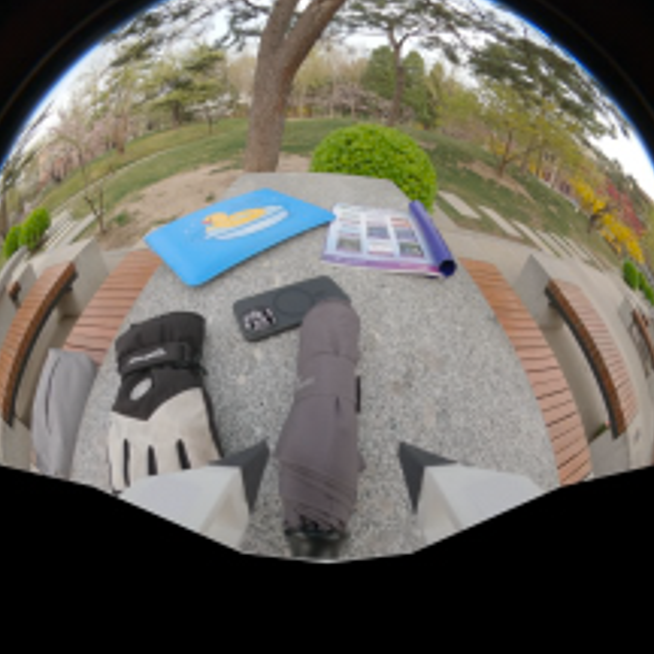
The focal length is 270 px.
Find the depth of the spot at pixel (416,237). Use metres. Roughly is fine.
0.50m
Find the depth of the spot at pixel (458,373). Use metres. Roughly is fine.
0.29m
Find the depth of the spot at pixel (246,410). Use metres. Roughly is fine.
0.24m
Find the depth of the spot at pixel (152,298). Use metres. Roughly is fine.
0.34m
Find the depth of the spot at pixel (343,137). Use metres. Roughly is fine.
1.50m
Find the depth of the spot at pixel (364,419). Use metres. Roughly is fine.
0.24m
